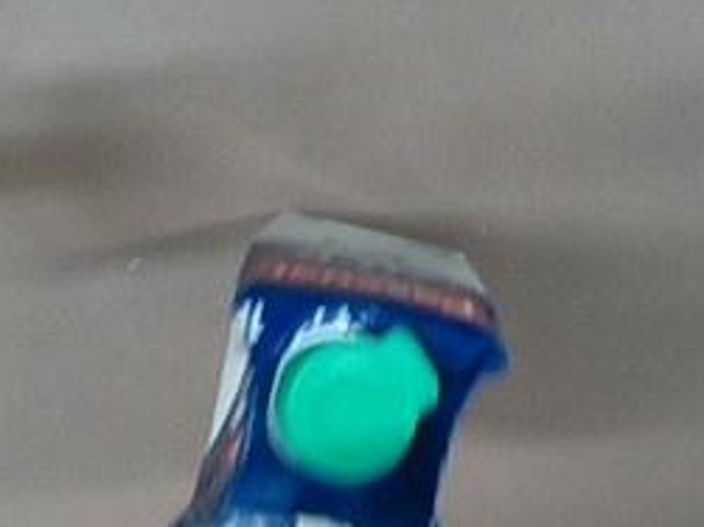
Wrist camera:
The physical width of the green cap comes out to 36 mm.
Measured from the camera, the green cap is 237 mm away.
